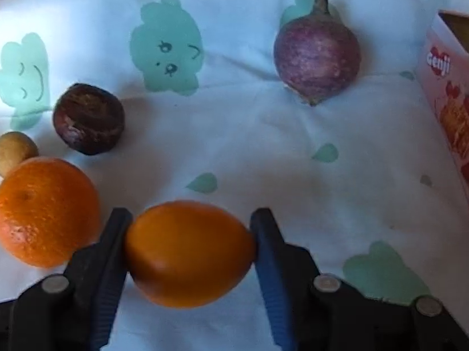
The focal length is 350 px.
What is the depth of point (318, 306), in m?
0.072
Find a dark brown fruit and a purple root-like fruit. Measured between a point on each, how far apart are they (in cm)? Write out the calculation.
Dark brown fruit: pixel (87, 112), depth ≈ 16.9 cm
Purple root-like fruit: pixel (316, 52), depth ≈ 16.8 cm
Gap in the image plane ≈ 12.0 cm
Depth gap = 16.9 - 16.8 = 0.1 cm
Total distance = sqrt(gap in the image plane^2 + depth gap^2) = sqrt(12.0^2 + 0.1^2) = 12.0 cm
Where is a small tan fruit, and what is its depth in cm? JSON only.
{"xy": [14, 148], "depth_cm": 16.1}
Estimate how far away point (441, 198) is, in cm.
13.8
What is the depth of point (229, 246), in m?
0.094
